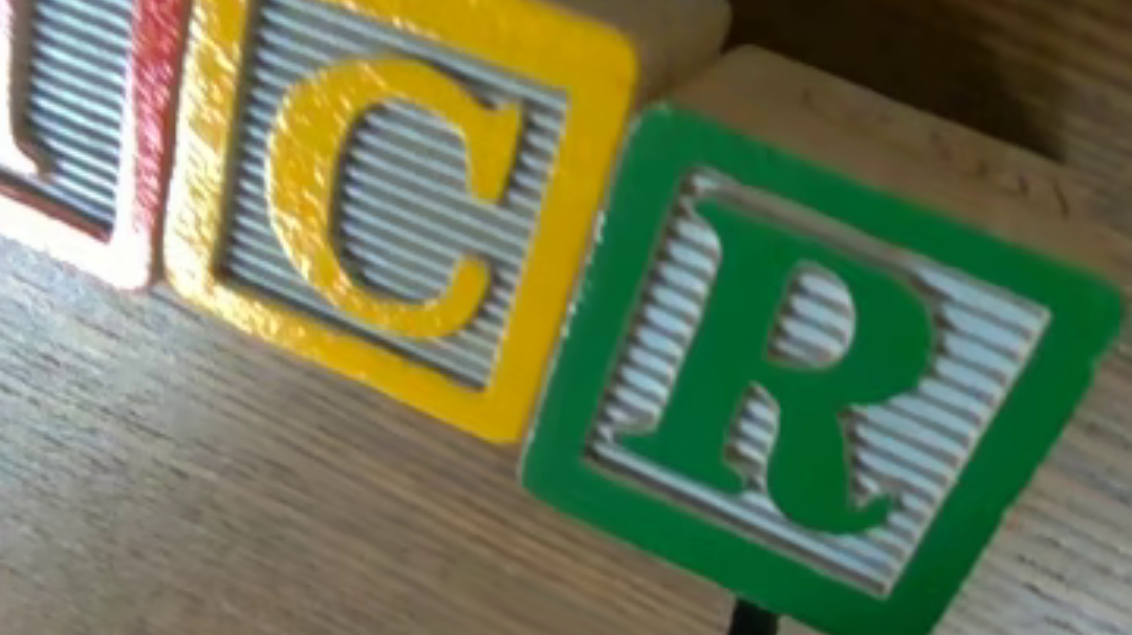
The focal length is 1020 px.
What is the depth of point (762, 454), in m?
0.066
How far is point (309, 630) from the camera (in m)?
0.127
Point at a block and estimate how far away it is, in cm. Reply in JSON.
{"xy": [837, 337], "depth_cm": 6.1}
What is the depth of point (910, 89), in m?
0.083
